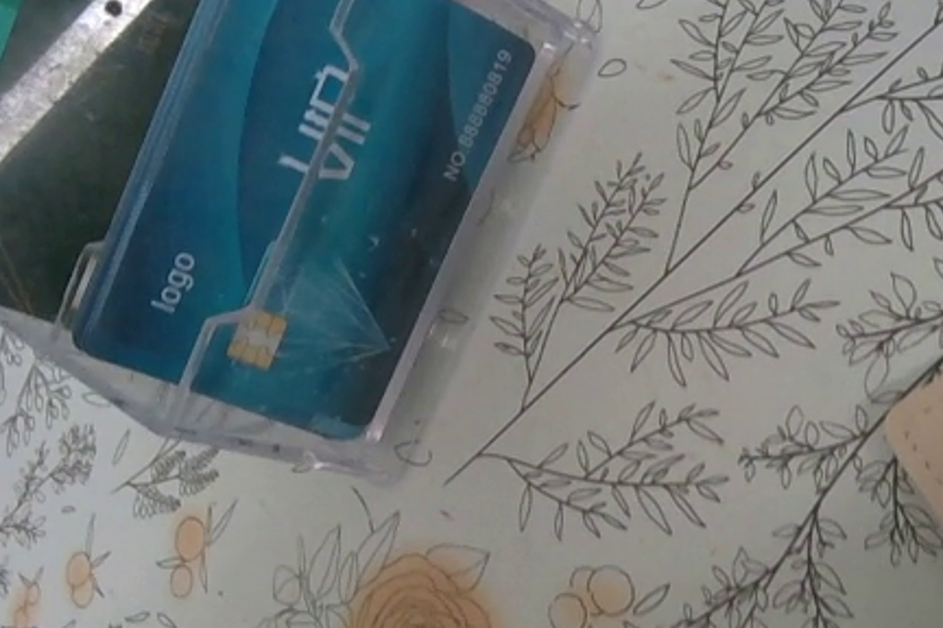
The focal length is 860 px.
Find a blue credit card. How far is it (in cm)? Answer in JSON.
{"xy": [265, 81], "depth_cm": 15.7}
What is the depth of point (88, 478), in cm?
24.1
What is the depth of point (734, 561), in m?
0.150
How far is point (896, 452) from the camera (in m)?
0.137
